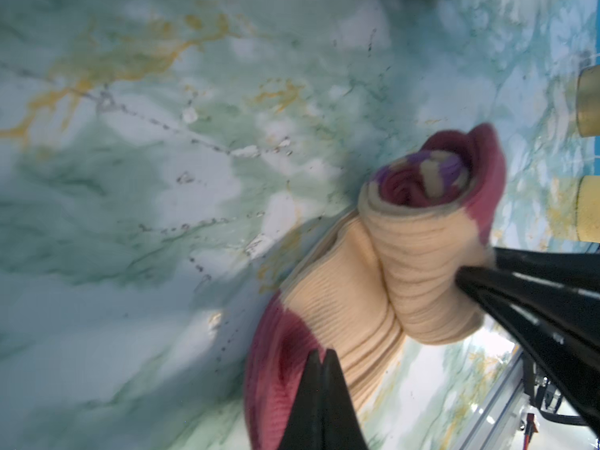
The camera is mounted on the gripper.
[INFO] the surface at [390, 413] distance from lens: 16.7cm
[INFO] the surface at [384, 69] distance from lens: 13.7cm
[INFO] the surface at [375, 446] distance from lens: 16.1cm
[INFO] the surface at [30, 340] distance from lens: 7.9cm
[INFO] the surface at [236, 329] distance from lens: 10.9cm
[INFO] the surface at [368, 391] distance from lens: 13.7cm
